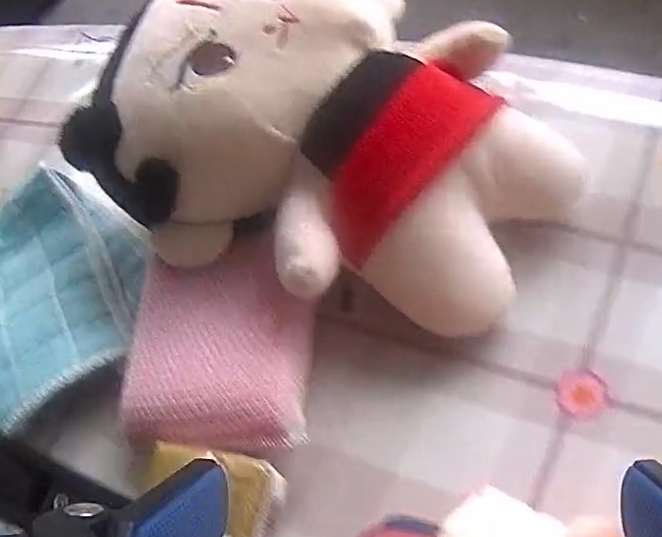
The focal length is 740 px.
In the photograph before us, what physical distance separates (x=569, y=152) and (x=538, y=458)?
140mm

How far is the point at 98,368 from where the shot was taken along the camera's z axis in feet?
1.22

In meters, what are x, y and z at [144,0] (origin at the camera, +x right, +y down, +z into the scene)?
(-0.417, -0.588, 1.522)

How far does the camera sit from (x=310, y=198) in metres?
0.31

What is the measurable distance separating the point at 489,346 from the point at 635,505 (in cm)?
20.3

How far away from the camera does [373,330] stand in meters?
0.34

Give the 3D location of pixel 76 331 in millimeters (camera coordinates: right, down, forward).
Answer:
(-126, 29, 352)

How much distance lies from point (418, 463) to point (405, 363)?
0.05 m

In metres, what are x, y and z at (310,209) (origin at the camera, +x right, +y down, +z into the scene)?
(-0.009, -0.025, 0.307)

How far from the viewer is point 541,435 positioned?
0.30 meters

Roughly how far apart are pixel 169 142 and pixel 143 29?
0.192ft

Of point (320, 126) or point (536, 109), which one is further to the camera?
point (536, 109)

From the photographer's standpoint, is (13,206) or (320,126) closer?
(320,126)

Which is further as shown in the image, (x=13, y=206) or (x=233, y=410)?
(x=13, y=206)

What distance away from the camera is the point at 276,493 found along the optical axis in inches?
11.71

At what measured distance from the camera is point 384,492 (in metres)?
0.30

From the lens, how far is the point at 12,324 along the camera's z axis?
0.36m

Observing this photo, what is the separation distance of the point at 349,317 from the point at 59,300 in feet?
0.49

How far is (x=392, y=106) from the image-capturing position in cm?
29.4

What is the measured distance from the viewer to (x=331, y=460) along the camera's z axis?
31.4 centimetres

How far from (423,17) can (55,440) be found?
0.99 meters
